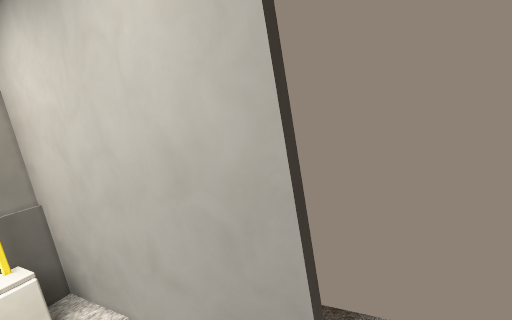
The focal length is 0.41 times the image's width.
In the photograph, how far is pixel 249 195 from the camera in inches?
43.25

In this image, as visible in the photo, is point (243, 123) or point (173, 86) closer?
point (243, 123)

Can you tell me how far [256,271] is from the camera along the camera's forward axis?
1180 millimetres

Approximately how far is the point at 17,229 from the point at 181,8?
8.828 feet

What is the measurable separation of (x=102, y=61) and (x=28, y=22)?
3.124ft

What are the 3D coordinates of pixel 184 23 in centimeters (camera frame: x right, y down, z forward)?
(-34.4, -65.6, 106.4)

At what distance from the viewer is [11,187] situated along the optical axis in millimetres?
2228

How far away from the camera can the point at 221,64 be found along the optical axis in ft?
3.341

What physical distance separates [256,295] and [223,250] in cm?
30.0

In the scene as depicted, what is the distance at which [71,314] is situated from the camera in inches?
84.54

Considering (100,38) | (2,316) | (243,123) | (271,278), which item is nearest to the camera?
(243,123)

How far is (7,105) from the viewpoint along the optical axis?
222.0 centimetres

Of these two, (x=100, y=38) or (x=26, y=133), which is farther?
(x=26, y=133)

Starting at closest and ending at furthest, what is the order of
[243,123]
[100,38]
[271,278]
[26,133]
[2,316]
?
[243,123] < [271,278] < [100,38] < [2,316] < [26,133]

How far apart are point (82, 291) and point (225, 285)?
6.691 feet

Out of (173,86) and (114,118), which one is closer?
(173,86)

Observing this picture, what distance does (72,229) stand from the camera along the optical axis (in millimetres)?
2125

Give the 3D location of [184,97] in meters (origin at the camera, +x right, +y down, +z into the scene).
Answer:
(-0.374, -0.327, 1.158)

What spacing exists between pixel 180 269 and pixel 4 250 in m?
1.979

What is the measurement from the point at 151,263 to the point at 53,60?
168.5 centimetres

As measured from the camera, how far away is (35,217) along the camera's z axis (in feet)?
7.554

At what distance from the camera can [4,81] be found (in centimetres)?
213.5

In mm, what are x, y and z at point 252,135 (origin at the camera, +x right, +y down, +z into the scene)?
(-16, -113, 1021)
